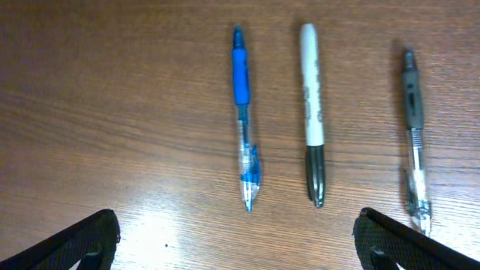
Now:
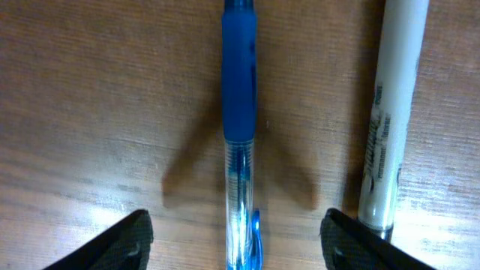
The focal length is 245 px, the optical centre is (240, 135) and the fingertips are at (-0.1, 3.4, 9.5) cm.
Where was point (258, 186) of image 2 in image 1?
[255, 131]
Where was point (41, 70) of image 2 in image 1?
[155, 81]
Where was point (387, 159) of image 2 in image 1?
[311, 108]
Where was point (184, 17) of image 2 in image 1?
[217, 55]
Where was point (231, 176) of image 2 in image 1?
[239, 122]
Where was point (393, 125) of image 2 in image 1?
[310, 92]
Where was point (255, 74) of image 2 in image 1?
[247, 74]
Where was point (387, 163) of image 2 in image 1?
[311, 110]
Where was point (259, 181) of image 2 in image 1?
[255, 128]
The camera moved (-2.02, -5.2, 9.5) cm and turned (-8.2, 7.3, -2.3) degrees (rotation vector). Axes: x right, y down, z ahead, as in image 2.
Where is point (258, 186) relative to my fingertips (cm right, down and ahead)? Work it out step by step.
Same point in image 1: (255, 131)
Lens distortion: small
Corrected for the turn = (255, 131) rotated by (8.2, -7.3, 2.3) degrees = (225, 96)
Disparity in y = 96 − 186 = -90 px
Pixels from centre = 96 − 135 = -39 px
Depth = (focal length × move down − pixels from centre × move ahead) / disparity = (245 × (-5.2) − (-39) × 9.5) / (-90) = (-1274 − (-370.5)) / (-90) = -903.5 / (-90) = 10.0 cm
Right of the camera = (x − centre x) × depth / focal length = (258 − 240) × 10.0 / 245 = 0.7 cm
Down from the camera = (y − centre y) × depth / focal length = (186 − 135) × 10.0 / 245 = 2.1 cm
From the fingertips = (right, down, depth) − fingertips = (0.7, 2.1, 10.0) − (-0.1, 3.4, 9.5) = (0.8, -1.3, 0.5) cm
If I closed now, would that point be between the fingertips? maybe
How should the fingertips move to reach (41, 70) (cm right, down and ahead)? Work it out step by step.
Same point in image 1: (155, 81)
Lens distortion: small
Corrected for the turn = (155, 81) rotated by (8.2, -7.3, 2.3) degrees = (116, 34)
Disparity in x = 116 − 41 = 75 px
Pixels from centre = 116 − 240 = -124 px
Depth = (focal length × move right − pixels from centre × move ahead) / disparity = (245 × (-2.02) − (-124) × 9.5) / 75 = (-494.9 − (-1178)) / 75 = 683.1 / 75 = 9.1 cm
Right of the camera = (x − centre x) × depth / focal length = (41 − 240) × 9.1 / 245 = -7.4 cm
Down from the camera = (y − centre y) × depth / focal length = (70 − 135) × 9.1 / 245 = -2.4 cm
From the fingertips = (right, down, depth) − fingertips = (-7.4, -2.4, 9.1) − (-0.1, 3.4, 9.5) = (-7.3, -5.8, -0.4) cm
If I closed now, would that point be between the fingertips? no
